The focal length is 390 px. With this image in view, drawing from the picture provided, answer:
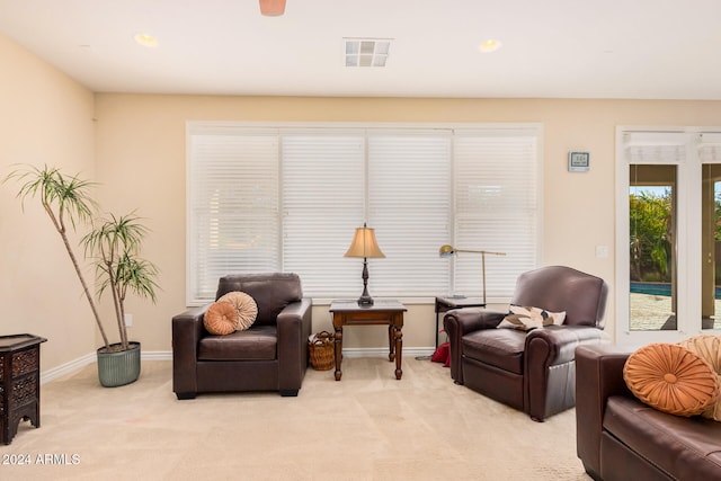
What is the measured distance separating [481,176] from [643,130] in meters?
1.76

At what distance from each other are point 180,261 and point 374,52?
2708 mm

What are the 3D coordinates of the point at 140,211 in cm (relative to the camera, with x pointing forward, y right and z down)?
(395, -221, -29)

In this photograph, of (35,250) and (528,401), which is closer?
(528,401)

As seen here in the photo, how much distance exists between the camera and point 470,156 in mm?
4078

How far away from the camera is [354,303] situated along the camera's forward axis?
3.59 meters

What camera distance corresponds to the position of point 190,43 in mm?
2945

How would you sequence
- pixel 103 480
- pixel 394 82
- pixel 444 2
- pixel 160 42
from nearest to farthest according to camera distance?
1. pixel 103 480
2. pixel 444 2
3. pixel 160 42
4. pixel 394 82

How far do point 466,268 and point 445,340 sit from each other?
78 cm

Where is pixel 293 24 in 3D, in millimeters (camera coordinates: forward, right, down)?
(2707, -462, -1491)

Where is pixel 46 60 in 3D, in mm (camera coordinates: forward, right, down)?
(3264, -2607, -1498)

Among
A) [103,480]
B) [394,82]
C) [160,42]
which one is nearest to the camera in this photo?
[103,480]

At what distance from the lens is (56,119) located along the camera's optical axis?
3.42m

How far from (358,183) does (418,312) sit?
147 centimetres

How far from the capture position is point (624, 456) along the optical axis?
167cm

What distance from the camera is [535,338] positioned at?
2.61 metres

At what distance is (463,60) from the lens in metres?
3.23

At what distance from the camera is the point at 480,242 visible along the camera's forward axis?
161 inches

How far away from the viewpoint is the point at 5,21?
8.74 ft

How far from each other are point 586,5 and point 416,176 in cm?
197

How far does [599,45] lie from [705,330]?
3.21m

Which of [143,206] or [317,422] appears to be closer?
[317,422]

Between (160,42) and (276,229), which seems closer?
(160,42)
